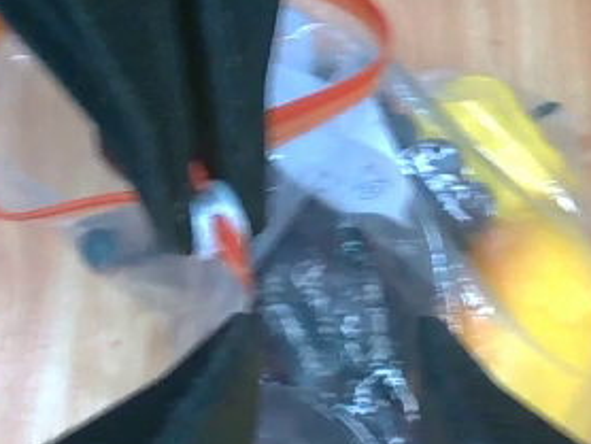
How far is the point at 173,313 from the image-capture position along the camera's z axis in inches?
14.18

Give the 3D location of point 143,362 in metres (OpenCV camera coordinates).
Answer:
(-0.063, 0.059, 0.353)

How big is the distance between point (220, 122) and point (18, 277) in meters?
0.242

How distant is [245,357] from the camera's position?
0.436 feet

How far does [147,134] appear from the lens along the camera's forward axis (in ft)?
0.478

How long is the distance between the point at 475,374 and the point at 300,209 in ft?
0.407

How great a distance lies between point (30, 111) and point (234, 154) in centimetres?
26.8

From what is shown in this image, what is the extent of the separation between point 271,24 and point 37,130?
0.276 meters

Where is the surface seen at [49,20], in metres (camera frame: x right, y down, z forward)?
(-0.044, -0.037, 0.154)

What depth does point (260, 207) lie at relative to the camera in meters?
0.168

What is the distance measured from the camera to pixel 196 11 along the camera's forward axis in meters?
0.135

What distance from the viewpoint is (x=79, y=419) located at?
343 millimetres

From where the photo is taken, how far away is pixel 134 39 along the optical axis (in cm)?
13.1

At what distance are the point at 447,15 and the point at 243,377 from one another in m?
0.340

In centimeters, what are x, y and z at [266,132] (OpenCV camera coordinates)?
(-0.5, -1.7, 15.8)

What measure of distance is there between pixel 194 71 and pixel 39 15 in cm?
3.5

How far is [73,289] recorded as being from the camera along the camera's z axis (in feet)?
1.194

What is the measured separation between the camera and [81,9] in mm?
123
